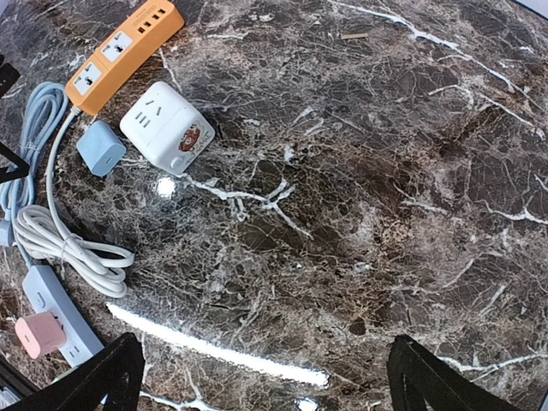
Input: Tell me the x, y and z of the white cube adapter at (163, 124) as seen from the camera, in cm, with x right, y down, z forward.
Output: -8.2, -6.5, 22.0
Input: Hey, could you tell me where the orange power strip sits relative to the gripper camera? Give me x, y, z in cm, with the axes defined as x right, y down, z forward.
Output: -12.0, -20.4, 26.5
